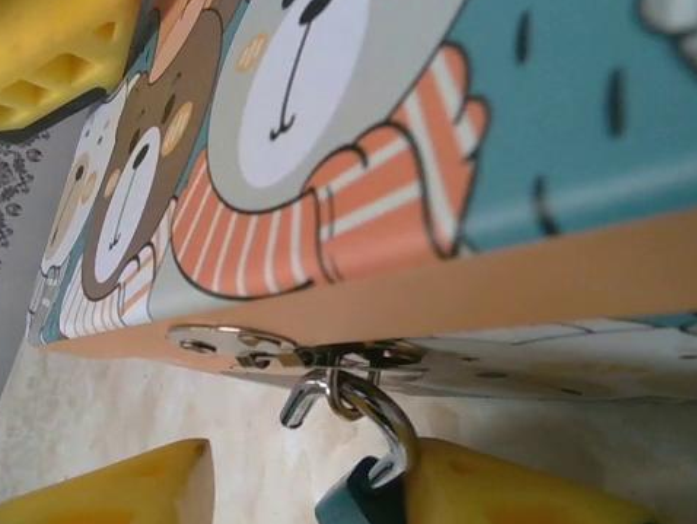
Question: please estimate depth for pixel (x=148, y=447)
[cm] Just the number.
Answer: 23.1

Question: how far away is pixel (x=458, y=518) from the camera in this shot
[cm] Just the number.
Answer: 6.8

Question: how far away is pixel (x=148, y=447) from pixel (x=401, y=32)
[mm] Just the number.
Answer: 226

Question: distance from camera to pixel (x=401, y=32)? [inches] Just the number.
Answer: 1.7

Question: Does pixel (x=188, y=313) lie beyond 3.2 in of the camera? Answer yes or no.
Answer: no

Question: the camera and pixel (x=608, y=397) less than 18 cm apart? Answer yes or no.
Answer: yes

